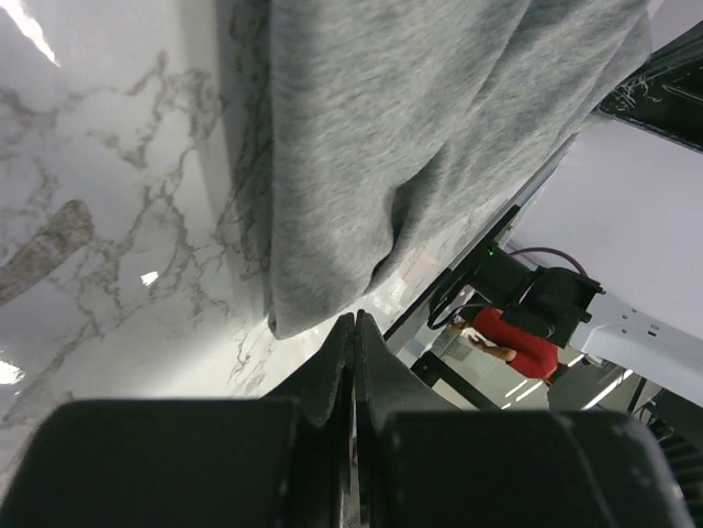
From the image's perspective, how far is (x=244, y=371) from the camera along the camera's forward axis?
0.562 feet

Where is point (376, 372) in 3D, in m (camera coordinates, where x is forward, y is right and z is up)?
(0.090, 0.004, -0.022)

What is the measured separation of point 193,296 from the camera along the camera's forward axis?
0.11m

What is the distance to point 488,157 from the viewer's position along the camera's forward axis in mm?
157

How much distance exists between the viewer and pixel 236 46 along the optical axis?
71 millimetres

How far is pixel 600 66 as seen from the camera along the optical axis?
161 mm

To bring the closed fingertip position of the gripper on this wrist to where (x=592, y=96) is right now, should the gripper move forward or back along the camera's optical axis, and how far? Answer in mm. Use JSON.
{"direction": "forward", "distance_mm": 58}

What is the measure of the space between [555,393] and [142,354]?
4.381 feet

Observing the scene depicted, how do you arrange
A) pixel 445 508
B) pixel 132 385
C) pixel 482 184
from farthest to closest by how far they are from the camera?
pixel 482 184 > pixel 132 385 > pixel 445 508

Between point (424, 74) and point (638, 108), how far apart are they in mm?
207

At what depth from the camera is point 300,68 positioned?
69 millimetres

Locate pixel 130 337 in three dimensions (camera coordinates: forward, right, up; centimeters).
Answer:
(9.8, -5.2, -1.6)

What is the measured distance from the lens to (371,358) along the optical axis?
98mm

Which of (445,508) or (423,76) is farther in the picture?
(423,76)

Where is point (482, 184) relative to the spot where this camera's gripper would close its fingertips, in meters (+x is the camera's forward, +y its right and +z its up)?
(0.017, 0.050, 0.050)

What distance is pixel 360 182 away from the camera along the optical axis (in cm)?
10.2

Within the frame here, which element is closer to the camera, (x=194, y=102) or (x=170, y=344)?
(x=194, y=102)

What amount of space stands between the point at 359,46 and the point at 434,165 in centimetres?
6.8

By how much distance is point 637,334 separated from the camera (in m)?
0.46

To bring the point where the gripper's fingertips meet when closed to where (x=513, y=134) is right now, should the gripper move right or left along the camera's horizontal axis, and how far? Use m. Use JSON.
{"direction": "right", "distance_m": 0.059}

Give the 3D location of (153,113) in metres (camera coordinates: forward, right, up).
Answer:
(0.067, -0.032, 0.024)

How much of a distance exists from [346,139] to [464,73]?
0.05 metres

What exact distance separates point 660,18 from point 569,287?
355mm

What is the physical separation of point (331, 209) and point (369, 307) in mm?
185

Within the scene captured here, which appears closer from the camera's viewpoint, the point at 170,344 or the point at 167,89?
the point at 167,89

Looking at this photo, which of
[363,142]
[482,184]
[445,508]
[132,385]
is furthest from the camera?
[482,184]

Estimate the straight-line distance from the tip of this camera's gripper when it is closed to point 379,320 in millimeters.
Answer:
193
